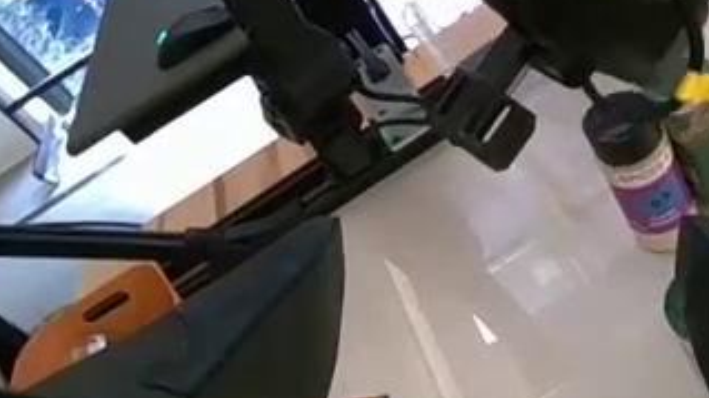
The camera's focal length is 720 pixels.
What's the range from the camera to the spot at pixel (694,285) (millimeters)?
Depth: 96 mm.

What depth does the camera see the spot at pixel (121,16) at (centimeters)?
I'd estimate 133.3 cm.

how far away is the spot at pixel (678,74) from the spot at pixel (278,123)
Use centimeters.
Close to 42.5 cm.

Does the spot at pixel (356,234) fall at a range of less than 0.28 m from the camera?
no

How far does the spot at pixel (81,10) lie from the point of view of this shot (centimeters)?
Close to 332.5 cm.

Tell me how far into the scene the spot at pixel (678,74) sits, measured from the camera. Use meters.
Around 0.300 m.

